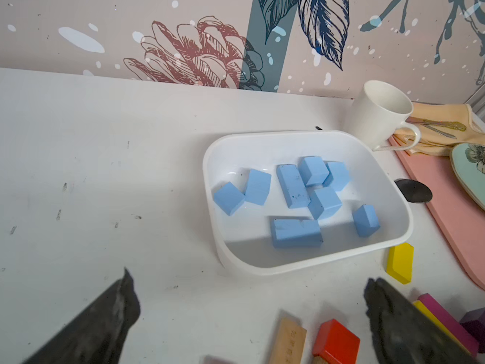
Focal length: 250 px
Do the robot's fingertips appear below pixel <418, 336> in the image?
No.
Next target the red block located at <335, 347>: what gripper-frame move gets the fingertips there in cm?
Head 8.0 centimetres to the right, 16.4 centimetres down and 6.2 centimetres forward.
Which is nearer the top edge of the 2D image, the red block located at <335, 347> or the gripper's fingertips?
The gripper's fingertips are closer to the top edge than the red block located at <335, 347>.
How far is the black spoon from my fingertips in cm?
About 39.5 centimetres.
